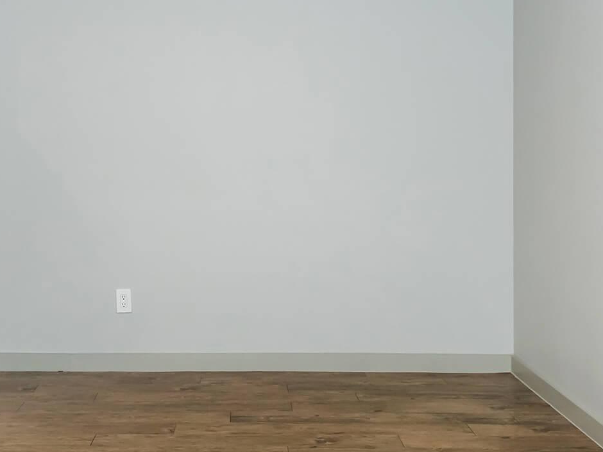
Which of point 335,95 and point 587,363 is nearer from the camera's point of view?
point 587,363

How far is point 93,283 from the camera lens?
4.77m

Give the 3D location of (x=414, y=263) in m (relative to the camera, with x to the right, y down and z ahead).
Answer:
(0.57, 0.19, 4.93)

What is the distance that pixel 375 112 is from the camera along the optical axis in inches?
191

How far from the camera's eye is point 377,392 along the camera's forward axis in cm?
453

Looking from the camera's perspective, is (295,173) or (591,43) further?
(295,173)

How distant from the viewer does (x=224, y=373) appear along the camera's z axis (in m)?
4.81

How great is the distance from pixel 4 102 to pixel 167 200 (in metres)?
0.98

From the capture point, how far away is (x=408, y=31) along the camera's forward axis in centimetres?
482

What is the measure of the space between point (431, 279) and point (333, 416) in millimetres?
1140

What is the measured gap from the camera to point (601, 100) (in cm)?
371

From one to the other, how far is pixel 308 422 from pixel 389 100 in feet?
5.76

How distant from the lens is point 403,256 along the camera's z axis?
492 centimetres

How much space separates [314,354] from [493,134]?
146 cm

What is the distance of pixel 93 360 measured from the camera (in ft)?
15.7

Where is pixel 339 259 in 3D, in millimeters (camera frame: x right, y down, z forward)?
(185, 173, 4892)

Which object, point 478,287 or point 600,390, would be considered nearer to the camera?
point 600,390

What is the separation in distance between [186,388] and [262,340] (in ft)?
1.82

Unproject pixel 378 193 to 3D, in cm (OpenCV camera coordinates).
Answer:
(39, -17, 488)

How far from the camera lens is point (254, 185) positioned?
4.83m

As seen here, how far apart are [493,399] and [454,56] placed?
67.7 inches
